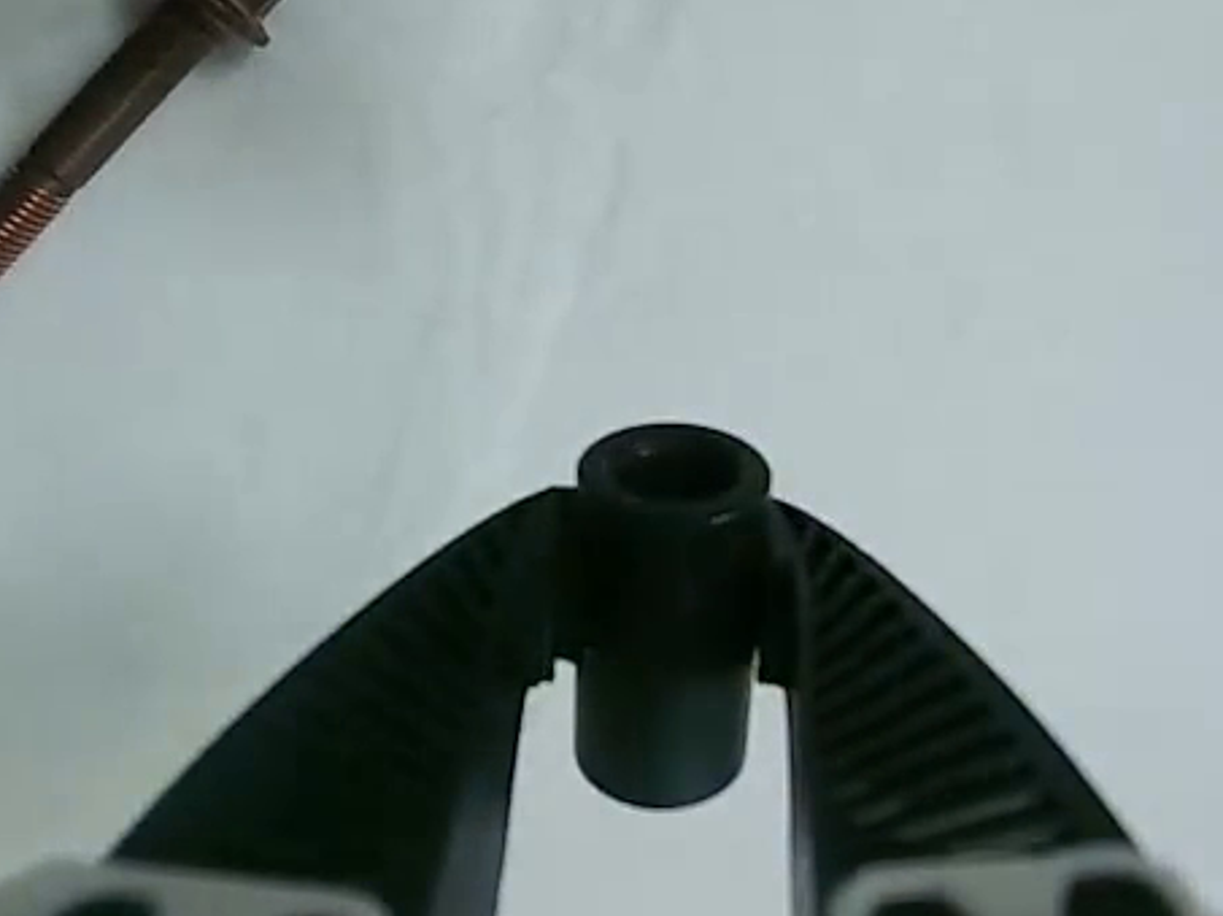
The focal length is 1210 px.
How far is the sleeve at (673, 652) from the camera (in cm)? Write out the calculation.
Real size ≈ 4.2 cm
Opposite edges: (673, 425), (673, 806)
Apparent size = 806 − 425 = 381 px
Distance = focal length × real size ÷ apparent size = 1210 × 4.2 ÷ 381 = 13.3 cm
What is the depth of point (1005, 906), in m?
0.077
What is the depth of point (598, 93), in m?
0.206
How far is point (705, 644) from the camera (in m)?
0.128
